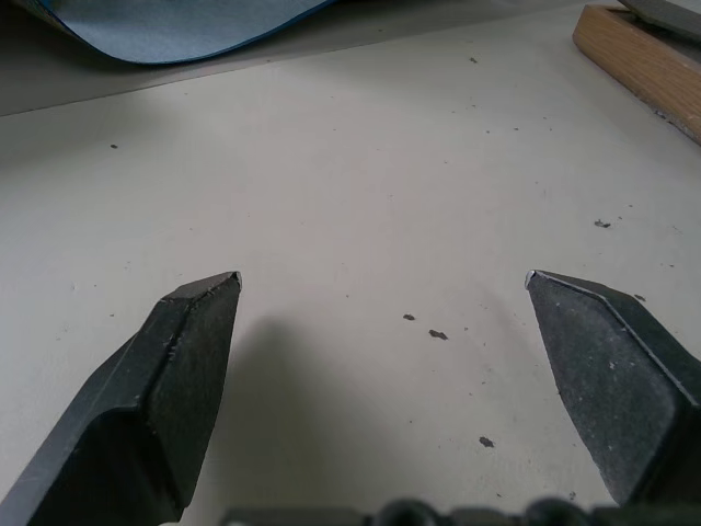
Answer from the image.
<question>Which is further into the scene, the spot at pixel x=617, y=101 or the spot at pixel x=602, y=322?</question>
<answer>spot at pixel x=617, y=101</answer>
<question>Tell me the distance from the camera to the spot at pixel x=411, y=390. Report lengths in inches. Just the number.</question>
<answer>4.1</answer>
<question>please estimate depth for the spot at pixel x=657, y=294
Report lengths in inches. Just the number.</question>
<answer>5.1</answer>
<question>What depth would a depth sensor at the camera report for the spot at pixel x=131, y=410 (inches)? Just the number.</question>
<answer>2.3</answer>
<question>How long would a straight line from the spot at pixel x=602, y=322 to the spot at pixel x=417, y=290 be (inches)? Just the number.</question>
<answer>2.2</answer>
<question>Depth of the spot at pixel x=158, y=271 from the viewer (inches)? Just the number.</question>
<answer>4.7</answer>
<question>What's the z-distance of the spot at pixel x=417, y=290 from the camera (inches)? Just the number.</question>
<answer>4.9</answer>
